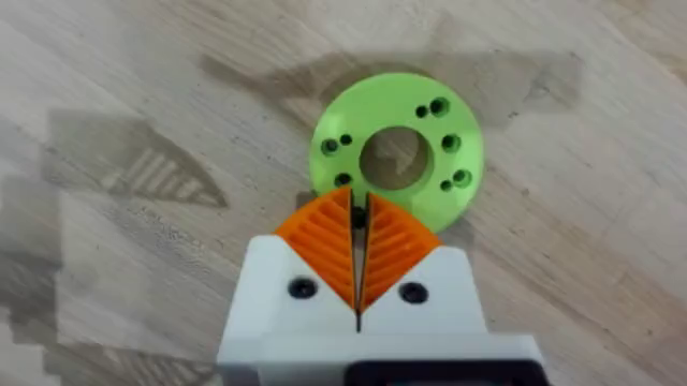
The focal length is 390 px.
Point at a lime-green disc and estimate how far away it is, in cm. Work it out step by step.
Position in the image: (392, 100)
Opposite edges: (321, 119), (482, 170)
Apparent size = sqrt((482 - 321)^2 + (170 - 119)^2) = 169 px
Actual size ≈ 8.9 cm
Depth = focal length * actual size / apparent size = 390 * 8.9 / 169 = 20.5 cm
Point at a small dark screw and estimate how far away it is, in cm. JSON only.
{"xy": [302, 285], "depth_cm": 14.1}
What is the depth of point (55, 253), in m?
0.236
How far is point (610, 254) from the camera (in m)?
0.234
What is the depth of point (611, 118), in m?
0.215
